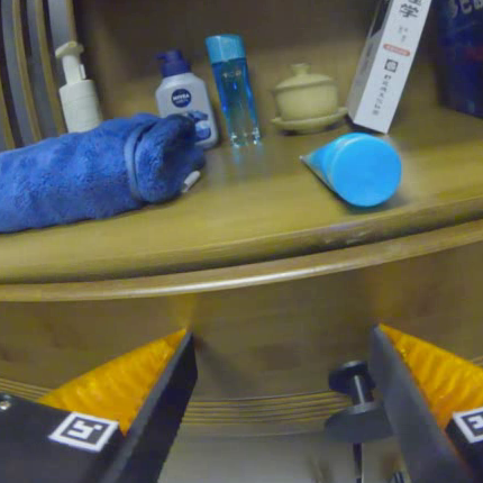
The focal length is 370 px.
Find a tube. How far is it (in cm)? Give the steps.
Pixel: (355, 169)
Opposite edges: (328, 188), (397, 151)
Span in pixels = √((397 − 328)² + (188 − 151)²) = 78 px
Physical span ≈ 3.4 cm
Depth = focal length × physical span / span in pixels = 370 × 3.4 / 78 = 16.1 cm
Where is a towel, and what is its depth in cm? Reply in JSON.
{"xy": [80, 171], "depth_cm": 19.7}
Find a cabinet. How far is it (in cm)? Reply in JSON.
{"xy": [275, 304], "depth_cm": 13.6}
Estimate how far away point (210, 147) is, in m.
0.420
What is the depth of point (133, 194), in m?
0.206
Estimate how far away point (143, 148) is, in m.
0.208
